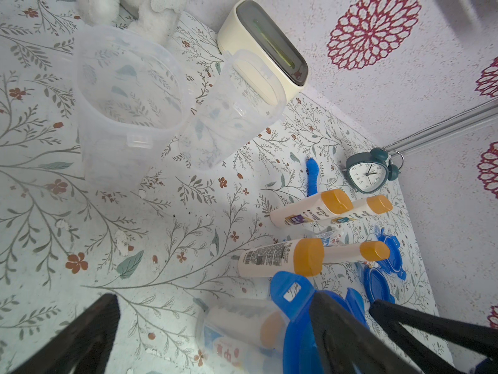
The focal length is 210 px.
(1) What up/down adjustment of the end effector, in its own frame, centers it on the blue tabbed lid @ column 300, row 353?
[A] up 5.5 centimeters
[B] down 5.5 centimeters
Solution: B
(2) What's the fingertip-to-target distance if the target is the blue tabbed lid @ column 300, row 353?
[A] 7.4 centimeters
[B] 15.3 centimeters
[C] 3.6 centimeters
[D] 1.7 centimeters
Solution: A
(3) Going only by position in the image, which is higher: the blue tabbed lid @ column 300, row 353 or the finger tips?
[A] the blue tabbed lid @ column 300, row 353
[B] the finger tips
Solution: B
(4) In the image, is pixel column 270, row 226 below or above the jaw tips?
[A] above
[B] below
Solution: A
